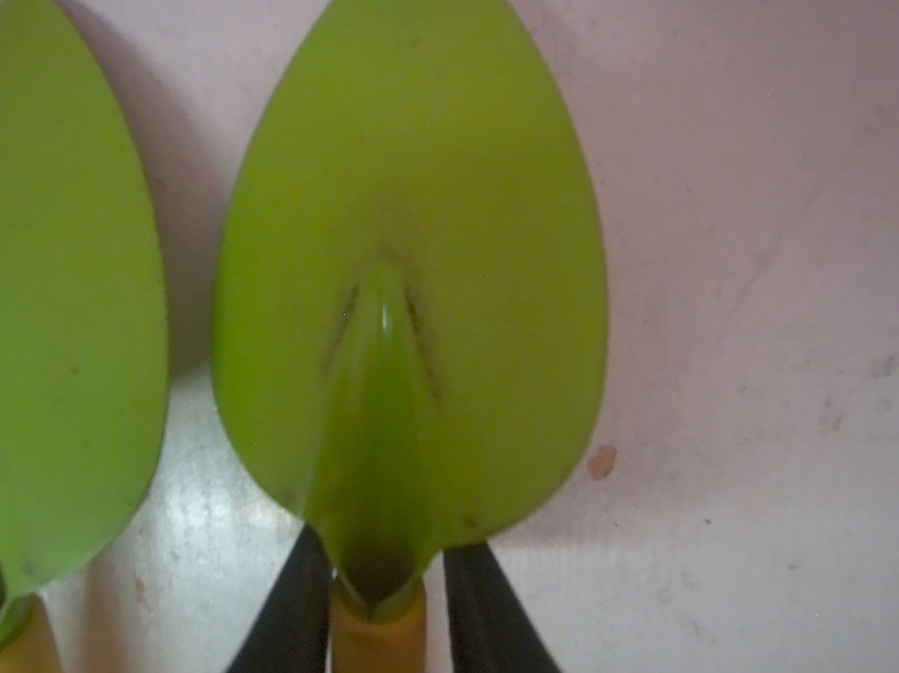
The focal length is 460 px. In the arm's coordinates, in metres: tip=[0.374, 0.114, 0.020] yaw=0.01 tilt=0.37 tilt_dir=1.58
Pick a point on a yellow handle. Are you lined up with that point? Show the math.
Yellow handle: at (378, 652)
Spot straight below the gripper: (388, 534)
Error right in the picture ≈ -0.002 m
Error up in the picture ≈ -0.004 m
Picture right, in the arm's axes = (cos(yaw), sin(yaw)) = (cos(0.01), sin(0.01)) = (1.000, 0.010)
Picture up, in the arm's axes = (-sin(yaw), cos(yaw)) = (-0.010, 1.000)
Move = error right · picture right + error up · picture up = -0.002 · (1.000, 0.010) + (-0.004) · (-0.010, 1.000) = (-0.002, -0.004) m
Goal = tip + move = (0.374, 0.114) + (-0.002, -0.004) = (0.372, 0.110) m
Distance to move = √((-0.002)² + (-0.004)²) = 0.004 m
Lined up (within 0.02 m)? 0.004 < 0.02, so yes
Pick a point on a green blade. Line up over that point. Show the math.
Green blade: at (369, 453)
Spot straight below the gripper: (388, 534)
Error right in the picture ≈ -0.004 m
Error up in the picture ≈ 0.026 m
Picture right, in the arm's axes = (cos(yaw), sin(yaw)) = (cos(0.01), sin(0.01)) = (1.000, 0.010)
Picture up, in the arm's axes = (-sin(yaw), cos(yaw)) = (-0.010, 1.000)
Move = error right · picture right + error up · picture up = -0.004 · (1.000, 0.010) + 0.026 · (-0.010, 1.000) = (-0.004, 0.026) m
Goal = tip + move = (0.374, 0.114) + (-0.004, 0.026) = (0.370, 0.140) m
Distance to move = √((-0.004)² + 0.026²) = 0.026 m
Lined up before the move (within 0.02 m)? 0.026 ≥ 0.02, so no
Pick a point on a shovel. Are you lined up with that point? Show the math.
Shovel: at (1, 380)
Spot straight below the gripper: (388, 534)
Error right in the picture ≈ -0.065 m
Error up in the picture ≈ 0.036 m
Picture right, in the arm's axes = (cos(yaw), sin(yaw)) = (cos(0.01), sin(0.01)) = (1.000, 0.010)
Picture up, in the arm's axes = (-sin(yaw), cos(yaw)) = (-0.010, 1.000)
Move = error right · picture right + error up · picture up = -0.065 · (1.000, 0.010) + 0.036 · (-0.010, 1.000) = (-0.065, 0.035) m
Goal = tip + move = (0.374, 0.114) + (-0.065, 0.035) = (0.309, 0.149) m
Distance to move = √((-0.065)² + 0.035²) = 0.074 m
Lined up (within 0.02 m)? 0.074 ≥ 0.02, so no
